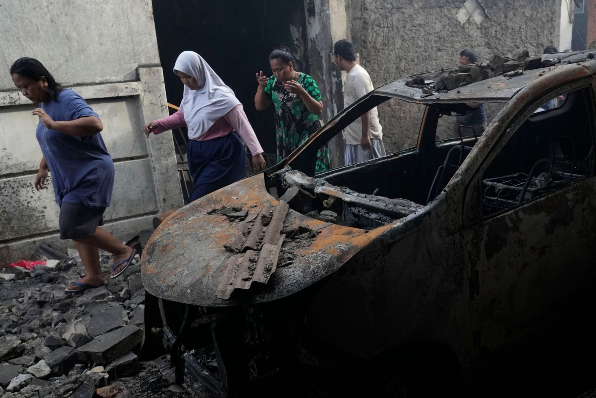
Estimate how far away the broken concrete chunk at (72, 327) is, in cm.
352.5
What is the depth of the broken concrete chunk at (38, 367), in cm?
311.9
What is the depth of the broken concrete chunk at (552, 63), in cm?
293.4
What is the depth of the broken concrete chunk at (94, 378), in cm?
289.6
